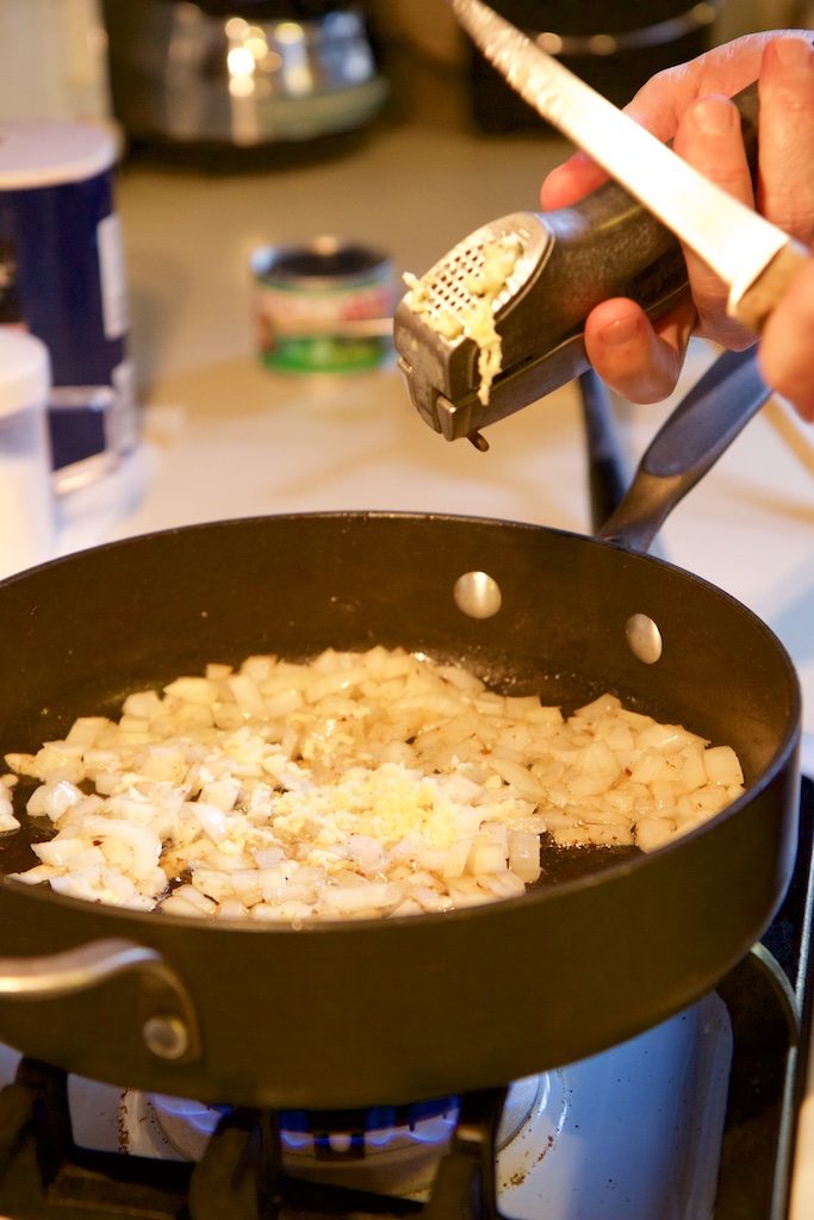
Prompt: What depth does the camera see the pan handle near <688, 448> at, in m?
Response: 0.878 m

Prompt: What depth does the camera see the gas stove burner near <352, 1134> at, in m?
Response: 0.710 m

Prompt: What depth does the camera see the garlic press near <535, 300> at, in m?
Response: 0.719 m

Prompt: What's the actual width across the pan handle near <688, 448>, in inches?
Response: 1.0 in

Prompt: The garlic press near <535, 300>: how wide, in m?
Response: 0.058 m

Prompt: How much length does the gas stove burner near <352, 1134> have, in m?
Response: 0.140 m

